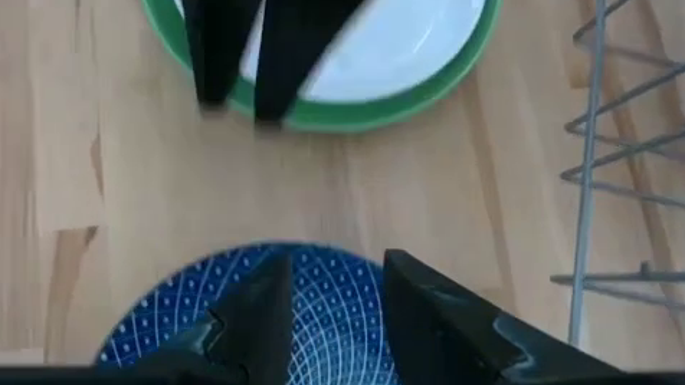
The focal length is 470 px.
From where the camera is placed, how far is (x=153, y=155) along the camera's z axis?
1.020 feet

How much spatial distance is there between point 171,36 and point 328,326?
0.676 feet

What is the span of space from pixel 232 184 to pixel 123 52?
0.125m

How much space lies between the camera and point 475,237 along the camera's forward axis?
0.340 metres

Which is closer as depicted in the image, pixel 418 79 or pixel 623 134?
pixel 418 79

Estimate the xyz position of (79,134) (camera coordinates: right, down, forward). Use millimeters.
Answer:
(-180, -40, 305)

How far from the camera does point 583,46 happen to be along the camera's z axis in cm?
38.6

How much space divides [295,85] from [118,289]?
197 mm

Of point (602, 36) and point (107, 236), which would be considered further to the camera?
point (602, 36)

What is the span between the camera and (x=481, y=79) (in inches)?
14.38

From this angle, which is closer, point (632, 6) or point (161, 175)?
point (161, 175)

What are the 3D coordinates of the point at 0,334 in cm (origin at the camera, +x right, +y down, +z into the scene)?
(-21.4, 8.9, 27.3)

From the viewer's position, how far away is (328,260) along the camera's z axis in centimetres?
26.2

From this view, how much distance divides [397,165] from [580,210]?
0.452ft

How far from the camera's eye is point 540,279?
34.2 cm

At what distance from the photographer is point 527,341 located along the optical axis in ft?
0.219

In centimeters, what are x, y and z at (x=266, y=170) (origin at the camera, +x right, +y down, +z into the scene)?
(-5.3, -1.5, 32.3)

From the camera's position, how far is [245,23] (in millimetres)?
211

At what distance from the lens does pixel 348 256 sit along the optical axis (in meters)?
0.264

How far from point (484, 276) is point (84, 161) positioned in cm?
28.5

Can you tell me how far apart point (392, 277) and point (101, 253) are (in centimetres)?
25.7
